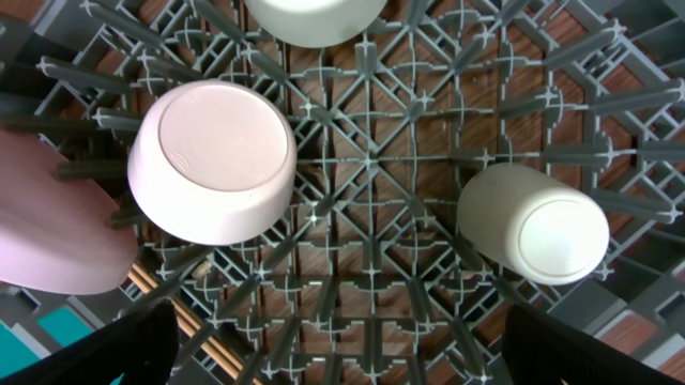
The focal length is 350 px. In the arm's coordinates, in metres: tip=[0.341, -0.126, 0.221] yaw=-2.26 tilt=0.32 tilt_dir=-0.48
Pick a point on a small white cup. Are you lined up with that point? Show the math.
Small white cup: at (531, 222)
Where the gripper would land: (357, 202)
Gap right in the image ≈ 0.102 m
Gap up in the image ≈ 0.005 m, ignoring height (the point only appears below the landing spot because of the viewpoint)
Image right, in the arm's axes = (cos(yaw), sin(yaw)) = (cos(-2.26), sin(-2.26)) = (-0.636, -0.772)
Image up, in the arm's axes = (-sin(yaw), cos(yaw)) = (0.772, -0.636)
Move = gap right × image right + gap up × image up = 0.102 × (-0.636, -0.772) + 0.005 × (0.772, -0.636) = (-0.061, -0.082) m
Target = tip + move = (0.341, -0.126) + (-0.061, -0.082) = (0.280, -0.208) m
Distance to move = √((-0.061)² + (-0.082)²) = 0.102 m
Lined up (within 0.02 m)? 0.102 ≥ 0.02, so no
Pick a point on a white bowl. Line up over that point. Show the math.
White bowl: at (310, 22)
Where the gripper would land: (357, 202)
Gap right in the image ≈ -0.031 m
Gap up in the image ≈ 0.132 m
Image right, in the arm's axes = (cos(yaw), sin(yaw)) = (cos(-2.26), sin(-2.26)) = (-0.636, -0.772)
Image up, in the arm's axes = (-sin(yaw), cos(yaw)) = (0.772, -0.636)
Move = gap right × image right + gap up × image up = -0.031 × (-0.636, -0.772) + 0.132 × (0.772, -0.636) = (0.122, -0.060) m
Target = tip + move = (0.341, -0.126) + (0.122, -0.060) = (0.463, -0.186) m
Distance to move = √(0.122² + (-0.060)²) = 0.136 m
Lined up before the move (within 0.02 m)? 0.136 ≥ 0.02, so no
